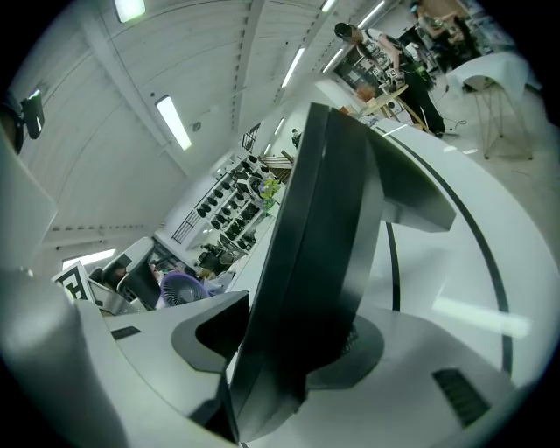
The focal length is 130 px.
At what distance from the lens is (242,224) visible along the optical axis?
3.184 metres

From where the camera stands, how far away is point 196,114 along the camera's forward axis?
1.847m

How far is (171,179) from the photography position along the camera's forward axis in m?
2.731

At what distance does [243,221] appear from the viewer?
10.464ft

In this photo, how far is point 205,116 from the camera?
6.894 feet

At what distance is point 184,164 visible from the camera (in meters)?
2.494

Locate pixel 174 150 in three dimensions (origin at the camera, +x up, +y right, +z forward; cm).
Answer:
(144.5, -193.8, 189.9)

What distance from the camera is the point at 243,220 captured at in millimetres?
3189

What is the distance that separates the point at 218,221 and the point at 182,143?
1798mm

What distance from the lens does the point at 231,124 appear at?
10.283 ft

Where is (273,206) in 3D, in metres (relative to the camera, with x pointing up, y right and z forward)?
(0.091, -0.021, 0.592)

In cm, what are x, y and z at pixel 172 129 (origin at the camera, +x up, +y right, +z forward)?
(142.3, -152.5, 134.9)

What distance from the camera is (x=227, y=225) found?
10.012ft
